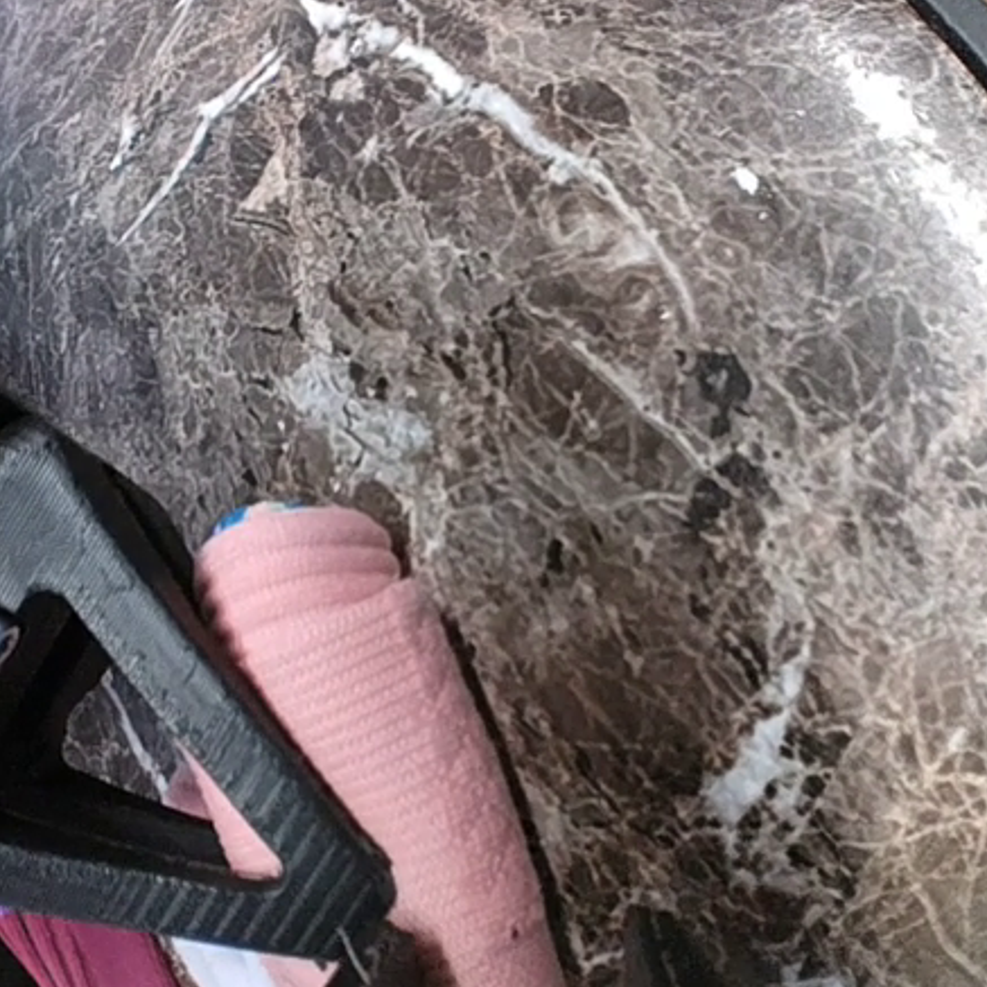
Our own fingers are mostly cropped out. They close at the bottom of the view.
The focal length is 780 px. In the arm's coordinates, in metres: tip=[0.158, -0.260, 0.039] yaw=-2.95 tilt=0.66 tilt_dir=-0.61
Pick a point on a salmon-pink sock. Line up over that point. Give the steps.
Salmon-pink sock: pixel (335, 638)
Spot straight below the gripper: (611, 872)
Error right in the image ≈ -0.028 m
Error up in the image ≈ 0.041 m
Image right, in the arm's axes = (cos(yaw), sin(yaw)) = (cos(-2.95), sin(-2.95)) = (-0.982, -0.190)
Image up, in the arm's axes = (-sin(yaw), cos(yaw)) = (0.190, -0.982)
Move = error right × image right + error up × image up = -0.028 × (-0.982, -0.190) + 0.041 × (0.190, -0.982) = (0.035, -0.035) m
Goal = tip + move = (0.158, -0.260) + (0.035, -0.035) = (0.193, -0.295) m
Length of the move = √(0.035² + (-0.035)²) = 0.049 m
Already lined up (within 0.02 m)? 0.049 ≥ 0.02, so no
